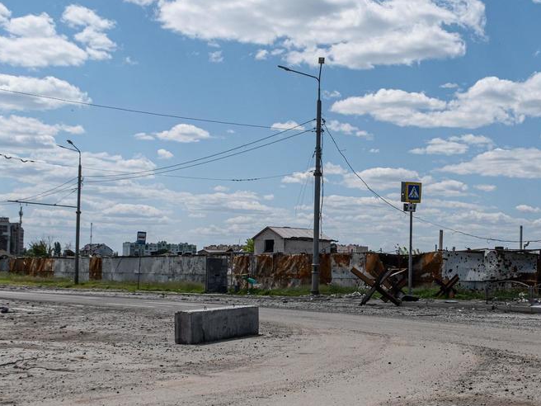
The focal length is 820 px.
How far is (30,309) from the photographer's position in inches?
1173

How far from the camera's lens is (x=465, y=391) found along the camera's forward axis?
987 cm

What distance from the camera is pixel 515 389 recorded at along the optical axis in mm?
9894

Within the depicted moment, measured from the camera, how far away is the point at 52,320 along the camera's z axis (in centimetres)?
2357

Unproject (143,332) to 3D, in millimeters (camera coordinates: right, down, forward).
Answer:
(-2800, 2916, 18615)

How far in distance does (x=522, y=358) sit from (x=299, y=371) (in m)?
3.91

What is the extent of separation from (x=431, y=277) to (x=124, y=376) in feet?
86.5

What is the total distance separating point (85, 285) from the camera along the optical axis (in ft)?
194

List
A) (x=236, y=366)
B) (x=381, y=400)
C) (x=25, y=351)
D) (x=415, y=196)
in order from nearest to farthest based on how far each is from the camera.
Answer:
1. (x=381, y=400)
2. (x=236, y=366)
3. (x=25, y=351)
4. (x=415, y=196)

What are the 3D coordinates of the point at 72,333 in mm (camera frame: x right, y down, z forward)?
(-4345, 2925, 18727)

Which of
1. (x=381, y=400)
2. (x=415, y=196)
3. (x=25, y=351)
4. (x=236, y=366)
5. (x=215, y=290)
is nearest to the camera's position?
(x=381, y=400)

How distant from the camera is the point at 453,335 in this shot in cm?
1737

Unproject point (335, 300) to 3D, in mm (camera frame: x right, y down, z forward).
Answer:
(2707, 4074, 33713)

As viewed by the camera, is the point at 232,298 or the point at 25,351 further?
the point at 232,298

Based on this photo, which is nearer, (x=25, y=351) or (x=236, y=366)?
(x=236, y=366)

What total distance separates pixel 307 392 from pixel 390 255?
2999 centimetres

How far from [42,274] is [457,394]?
66448 mm

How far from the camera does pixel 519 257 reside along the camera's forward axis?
33421 millimetres

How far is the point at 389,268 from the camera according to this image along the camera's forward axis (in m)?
36.4

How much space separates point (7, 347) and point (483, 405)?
378 inches

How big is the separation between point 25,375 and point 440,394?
5752mm

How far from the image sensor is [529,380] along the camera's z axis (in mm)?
10615
